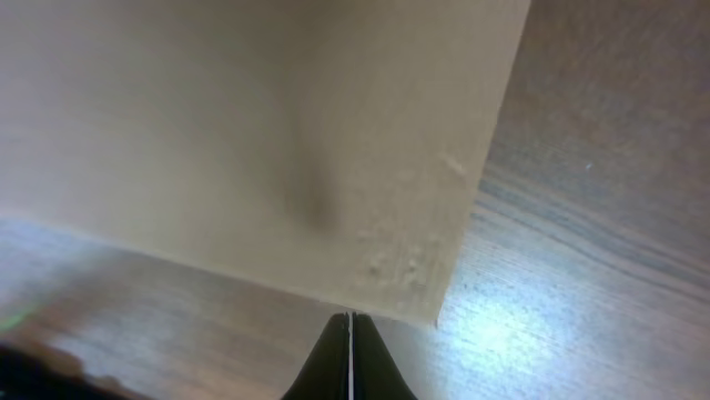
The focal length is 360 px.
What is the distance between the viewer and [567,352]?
10.32 inches

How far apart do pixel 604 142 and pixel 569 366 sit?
0.552ft

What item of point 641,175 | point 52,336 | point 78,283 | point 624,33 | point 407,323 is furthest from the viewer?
point 52,336

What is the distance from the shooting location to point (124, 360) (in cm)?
33.5

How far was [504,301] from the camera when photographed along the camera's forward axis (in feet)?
0.837

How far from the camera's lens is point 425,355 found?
28.1 centimetres

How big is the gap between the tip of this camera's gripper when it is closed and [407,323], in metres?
0.193

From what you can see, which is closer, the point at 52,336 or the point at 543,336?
the point at 543,336

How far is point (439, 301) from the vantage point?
0.261 meters

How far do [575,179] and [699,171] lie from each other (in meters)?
0.066

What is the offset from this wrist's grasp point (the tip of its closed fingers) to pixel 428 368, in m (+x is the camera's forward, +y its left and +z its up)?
(0.191, -0.062, -0.100)

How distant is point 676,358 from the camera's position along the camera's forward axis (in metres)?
0.251

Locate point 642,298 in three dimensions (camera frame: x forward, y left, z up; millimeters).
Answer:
(239, -195, -67)

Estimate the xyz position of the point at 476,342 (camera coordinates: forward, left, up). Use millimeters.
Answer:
(270, -94, -109)

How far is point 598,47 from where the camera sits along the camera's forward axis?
0.193 meters

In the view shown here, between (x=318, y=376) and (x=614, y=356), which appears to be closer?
(x=318, y=376)

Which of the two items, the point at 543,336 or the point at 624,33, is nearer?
the point at 624,33

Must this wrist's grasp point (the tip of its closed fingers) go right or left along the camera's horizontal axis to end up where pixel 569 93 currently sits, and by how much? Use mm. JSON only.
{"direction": "right", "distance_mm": 124}

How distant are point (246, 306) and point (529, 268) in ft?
0.704

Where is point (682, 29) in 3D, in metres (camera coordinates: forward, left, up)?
(0.185, -0.171, 0.088)

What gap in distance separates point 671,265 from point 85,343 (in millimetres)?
476

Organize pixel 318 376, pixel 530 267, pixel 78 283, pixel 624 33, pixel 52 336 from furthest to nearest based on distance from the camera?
pixel 52 336 > pixel 78 283 > pixel 530 267 > pixel 624 33 > pixel 318 376

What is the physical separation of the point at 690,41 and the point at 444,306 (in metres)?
0.208

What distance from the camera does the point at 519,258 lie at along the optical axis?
24.2 cm

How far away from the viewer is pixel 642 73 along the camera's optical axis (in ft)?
0.638

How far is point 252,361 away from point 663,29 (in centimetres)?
36.1

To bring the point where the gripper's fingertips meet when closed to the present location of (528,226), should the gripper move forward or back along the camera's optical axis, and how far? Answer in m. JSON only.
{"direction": "forward", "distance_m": 0.138}
